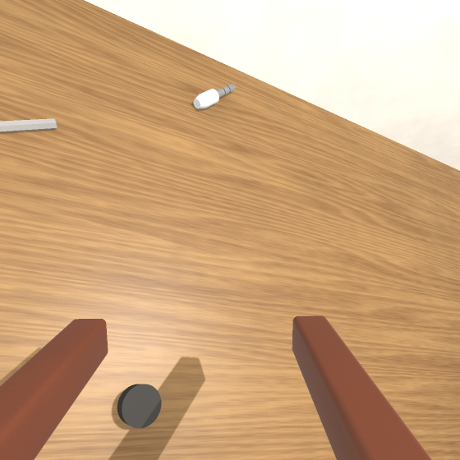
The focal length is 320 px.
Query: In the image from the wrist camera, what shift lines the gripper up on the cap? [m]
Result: left 0.034 metres, down 0.053 metres
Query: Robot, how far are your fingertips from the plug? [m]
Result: 0.221 metres
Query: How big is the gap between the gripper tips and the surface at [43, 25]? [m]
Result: 0.266 metres
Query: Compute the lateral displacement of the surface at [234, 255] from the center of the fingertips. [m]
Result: right 0.017 metres
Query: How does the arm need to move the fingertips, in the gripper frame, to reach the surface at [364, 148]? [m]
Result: right 0.175 metres, up 0.099 metres, forward 0.270 metres
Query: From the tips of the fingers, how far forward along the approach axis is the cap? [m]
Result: 0.030 metres
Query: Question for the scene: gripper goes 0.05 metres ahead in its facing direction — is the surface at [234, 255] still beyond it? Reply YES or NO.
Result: YES
